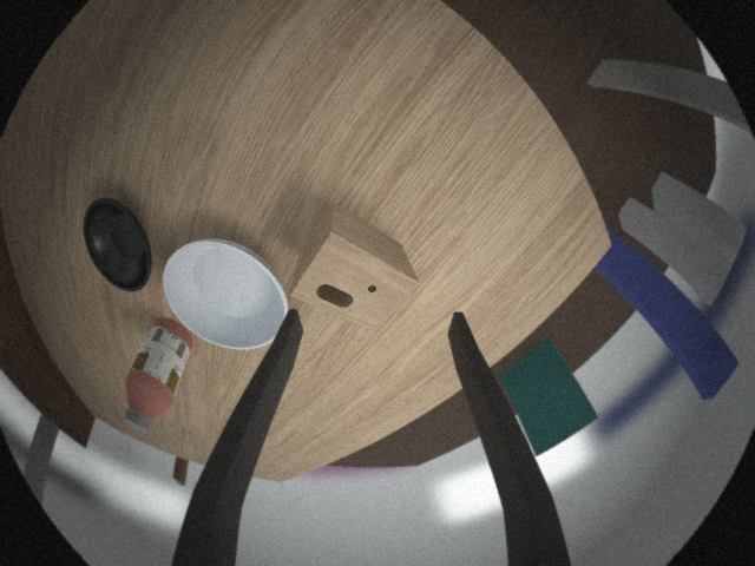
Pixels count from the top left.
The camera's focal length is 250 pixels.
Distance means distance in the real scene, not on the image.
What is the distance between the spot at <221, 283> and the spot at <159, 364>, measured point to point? Roughly 11.1 cm.
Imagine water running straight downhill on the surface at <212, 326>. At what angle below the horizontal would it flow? Roughly 57°.
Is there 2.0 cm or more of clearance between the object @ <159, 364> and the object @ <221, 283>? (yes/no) Yes.
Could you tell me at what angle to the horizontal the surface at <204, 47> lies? Roughly 0°.
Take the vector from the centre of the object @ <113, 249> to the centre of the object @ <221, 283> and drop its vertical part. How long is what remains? Roughly 12.3 cm.
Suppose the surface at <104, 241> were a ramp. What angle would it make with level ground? Roughly 37°.
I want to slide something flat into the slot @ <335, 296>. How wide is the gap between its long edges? Roughly 1.2 cm.
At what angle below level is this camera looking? Roughly 52°.
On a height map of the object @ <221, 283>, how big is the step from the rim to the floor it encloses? Roughly 2.6 cm.
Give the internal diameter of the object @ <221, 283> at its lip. Roughly 11.0 cm.
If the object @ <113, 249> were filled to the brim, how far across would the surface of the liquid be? Roughly 8.7 cm.
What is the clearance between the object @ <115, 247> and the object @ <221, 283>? Roughly 1.7 cm.
